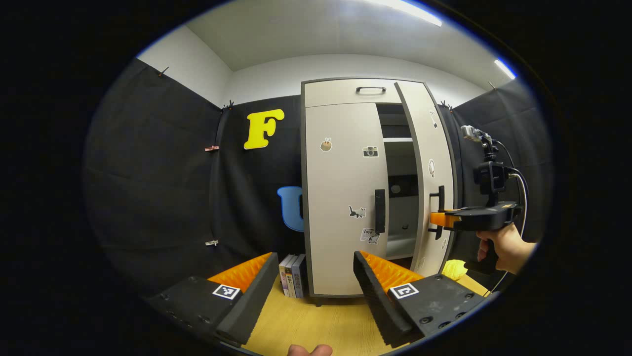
Operator: Estimate the distance between the camera and the spot at pixel (304, 195).
Robot: 48.7 cm
Operator: Looking at this photo, what's the depth of the shoe cabinet seen at (345, 198)?
Robot: 46.6 cm
Operator: Which object lies further away from the lens, the spot at pixel (219, 86) or the spot at pixel (245, 164)?
Robot: the spot at pixel (219, 86)
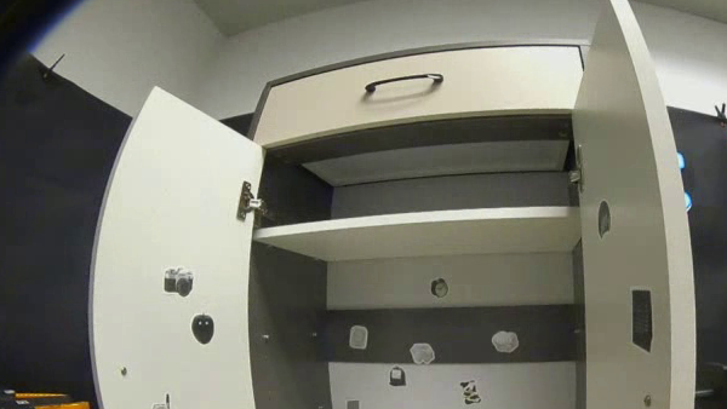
Operator: Estimate the distance between the camera and the white shoe cabinet seen at (436, 234).
Robot: 54.3 cm
Operator: Looking at this photo, what's the depth of the dark handle seen at (401, 81)?
Robot: 56.6 cm
Operator: Which object lies further away from the lens, the spot at pixel (698, 102) or the spot at pixel (228, 88)?
Robot: the spot at pixel (228, 88)
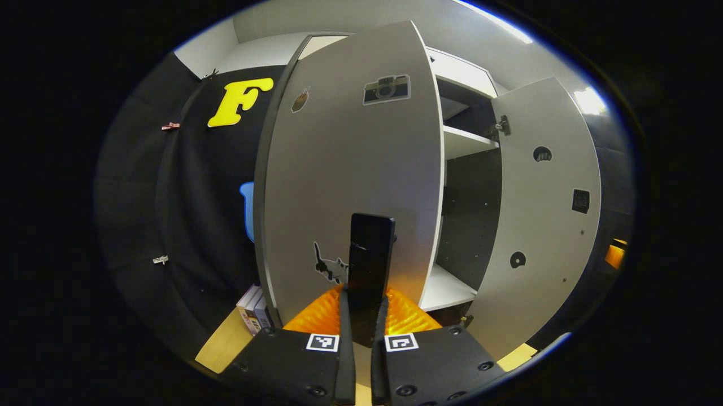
Operator: Estimate the distance between the camera and the spot at pixel (321, 245).
Robot: 18.7 cm
Operator: Looking at this photo, what's the depth of the white shelf seen at (466, 141)?
Robot: 36.0 cm
Operator: Which object lies further away from the lens, the spot at pixel (268, 240) or the spot at pixel (358, 123)?
Robot: the spot at pixel (268, 240)
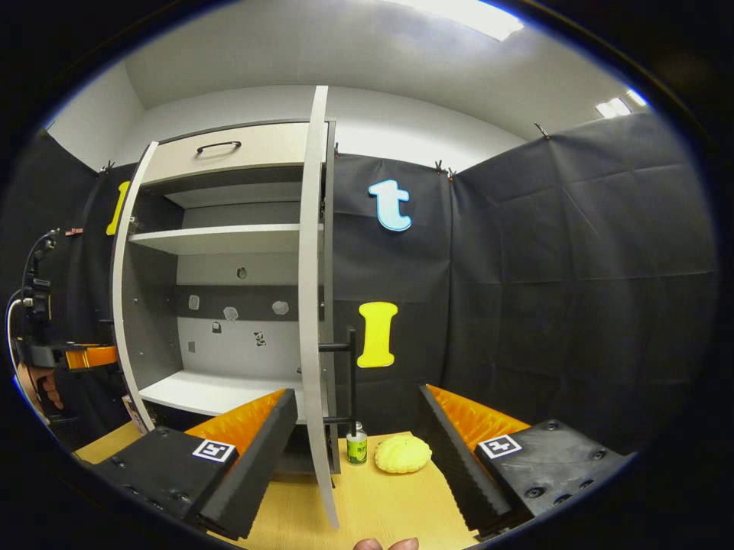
Operator: Estimate the distance between the camera and the small green bottle seen at (356, 446).
Robot: 56.6 cm
Operator: Looking at this photo, what's the depth of the drawer seen at (230, 148)?
Robot: 43.0 cm
Operator: Which object lies further away from the lens, the spot at pixel (507, 253) or the spot at pixel (210, 256)?
Robot: the spot at pixel (507, 253)
